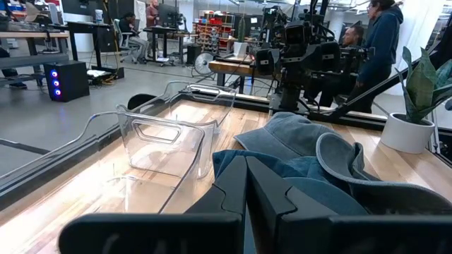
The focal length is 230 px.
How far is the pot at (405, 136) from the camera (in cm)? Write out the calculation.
Actual size: about 7.3 cm
Edge pixels: (403, 151), (410, 123)
Apparent size = sqrt((410 - 403)^2 + (151 - 123)^2) = 29 px
Distance = focal length * actual size / apparent size = 230 * 7.3 / 29 = 57.9 cm
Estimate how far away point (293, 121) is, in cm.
47.1
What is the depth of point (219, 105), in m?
0.804
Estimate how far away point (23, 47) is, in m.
3.150
